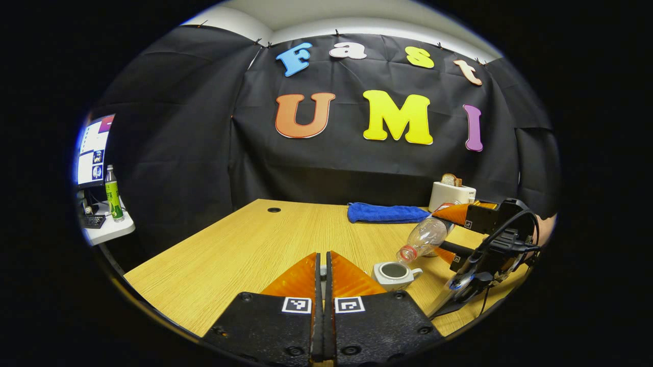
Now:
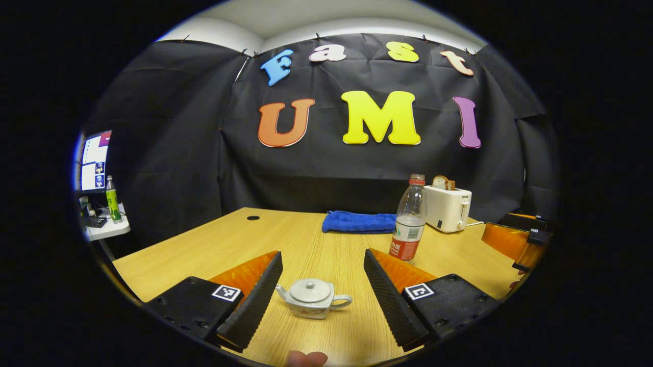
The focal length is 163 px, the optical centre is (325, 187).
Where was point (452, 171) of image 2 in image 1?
[457, 170]
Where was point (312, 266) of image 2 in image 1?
[360, 254]
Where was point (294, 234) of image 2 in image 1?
[325, 225]
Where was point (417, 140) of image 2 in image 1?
[430, 141]
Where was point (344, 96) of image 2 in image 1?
[365, 94]
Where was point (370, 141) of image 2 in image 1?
[389, 138]
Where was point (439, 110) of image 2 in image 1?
[449, 115]
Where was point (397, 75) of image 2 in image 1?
[414, 79]
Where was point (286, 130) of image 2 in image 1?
[306, 122]
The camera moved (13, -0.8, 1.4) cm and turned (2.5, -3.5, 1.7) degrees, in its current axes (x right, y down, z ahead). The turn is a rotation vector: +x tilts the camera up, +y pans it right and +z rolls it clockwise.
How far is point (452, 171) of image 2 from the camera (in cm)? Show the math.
Match in image 1: (457, 170)
Lens distortion: too large to triangulate
Depth by eye ≈ 56.7 cm
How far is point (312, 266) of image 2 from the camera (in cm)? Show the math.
Match in image 1: (360, 254)
Lens distortion: too large to triangulate
Depth by eye ≈ 30.3 cm
